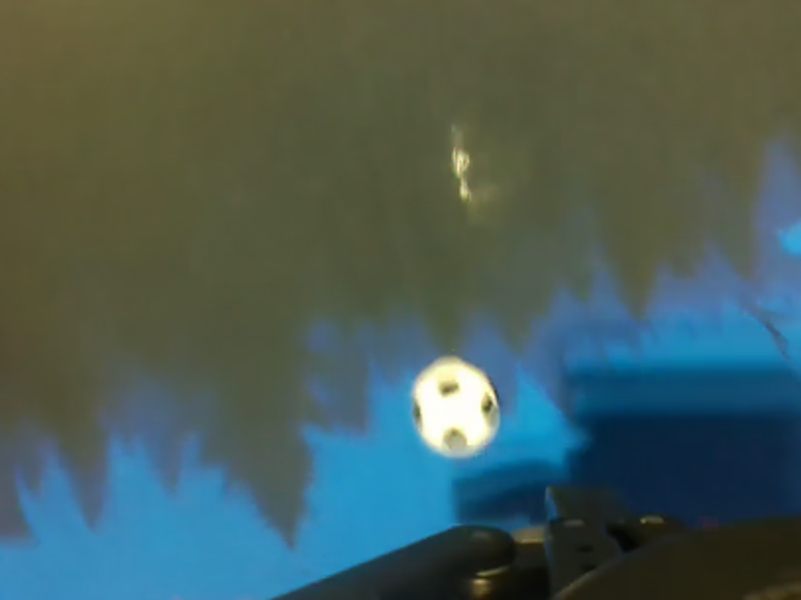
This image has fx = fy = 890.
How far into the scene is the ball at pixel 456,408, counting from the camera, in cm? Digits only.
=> 35.5
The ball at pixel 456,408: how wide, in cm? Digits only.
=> 3.5
